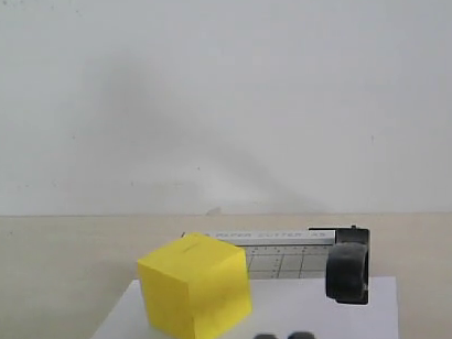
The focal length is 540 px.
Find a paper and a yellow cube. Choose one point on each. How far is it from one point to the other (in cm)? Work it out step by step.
Paper: at (289, 305), depth ≈ 45.7 cm
Yellow cube: at (195, 288), depth ≈ 39.3 cm
Difference in the image plane ≈ 7.1 cm
Depth difference = 45.7 - 39.3 = 6.4 cm
Straight-line distance = √(difference in the image plane² + depth difference²) = √(7.1² + 6.4²) = 9.6 cm
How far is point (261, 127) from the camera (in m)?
0.674
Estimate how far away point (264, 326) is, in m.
0.434
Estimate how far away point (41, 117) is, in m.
0.712
